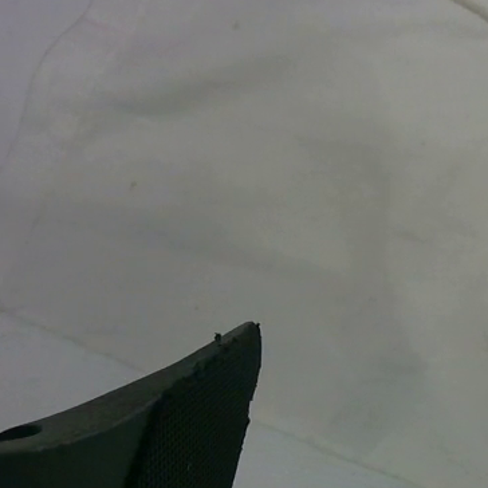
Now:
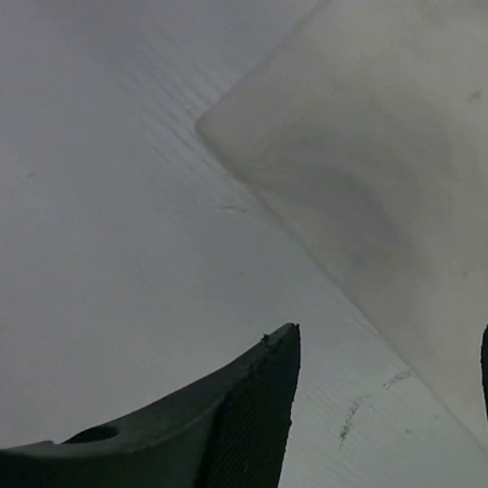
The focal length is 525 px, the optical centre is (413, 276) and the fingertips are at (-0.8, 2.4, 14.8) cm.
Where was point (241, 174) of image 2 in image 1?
out of view
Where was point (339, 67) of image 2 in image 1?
[29, 207]
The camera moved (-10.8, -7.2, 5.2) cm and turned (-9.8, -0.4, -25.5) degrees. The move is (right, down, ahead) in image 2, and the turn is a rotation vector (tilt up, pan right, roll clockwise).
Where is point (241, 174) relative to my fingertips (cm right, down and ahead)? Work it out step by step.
Match in image 1: out of view, so can't triangulate
Estimated depth ≈ 17.5 cm
Right of the camera = (x − centre x) × depth / focal length = (241 − 413) × 17.5 / 525 = -5.7 cm
Down from the camera = (y − centre y) × depth / focal length = (174 − 276) × 17.5 / 525 = -3.4 cm
From the fingertips = (right, down, depth) − fingertips = (-5.7, -3.4, 17.5) − (-0.8, 2.4, 14.8) = (-4.9, -5.8, 2.7) cm
Would the fingertips close on that exact spot? no
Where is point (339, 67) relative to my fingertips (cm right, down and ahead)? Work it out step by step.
Match in image 1: (29, 207)
Lens distortion: small
Corrected for the turn = (29, 207) rotated by (9.8, 0.4, 25.5) degrees = (101, -55)
Shift in x = 101 − 339 = -238 px
Pixels from centre = 101 − 413 = -312 px
Depth = (focal length × move right − pixels from centre × move ahead) / shift = (525 × (-10.8) − (-312) × 5.2) / (-238) = (-5670 − (-1622.4)) / (-238) = -4047.6 / (-238) = 17.0 cm
Right of the camera = (x − centre x) × depth / focal length = (339 − 413) × 17.0 / 525 = -2.4 cm
Down from the camera = (y − centre y) × depth / focal length = (67 − 276) × 17.0 / 525 = -6.8 cm
From the fingertips = (right, down, depth) − fingertips = (-2.4, -6.8, 17.0) − (-0.8, 2.4, 14.8) = (-1.6, -9.2, 2.2) cm
Would the fingertips close on that exact spot? no
